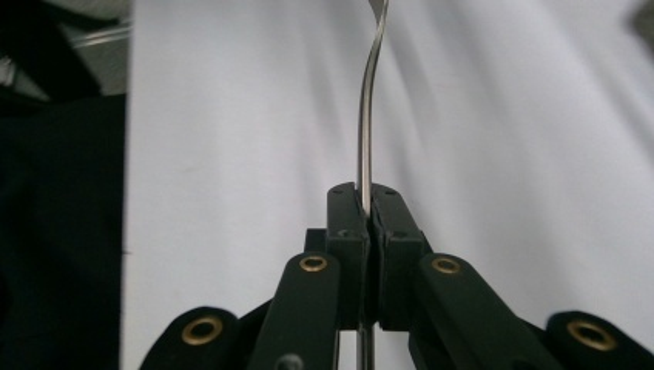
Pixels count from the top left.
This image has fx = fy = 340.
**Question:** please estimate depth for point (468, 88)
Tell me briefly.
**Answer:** I'd say 167 millimetres.

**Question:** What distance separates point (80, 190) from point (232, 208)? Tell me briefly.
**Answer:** It comes to 139 millimetres.

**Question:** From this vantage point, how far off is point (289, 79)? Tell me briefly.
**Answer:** I'd say 176 millimetres.

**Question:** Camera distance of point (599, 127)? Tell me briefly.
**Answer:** The camera is 155 millimetres from point (599, 127).

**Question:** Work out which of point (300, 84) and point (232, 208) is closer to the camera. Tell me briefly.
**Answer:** It's point (232, 208).

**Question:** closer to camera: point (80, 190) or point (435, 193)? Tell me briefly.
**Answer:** Point (435, 193), it seems.

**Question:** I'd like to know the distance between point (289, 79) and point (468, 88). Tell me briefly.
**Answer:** 91 millimetres or so.

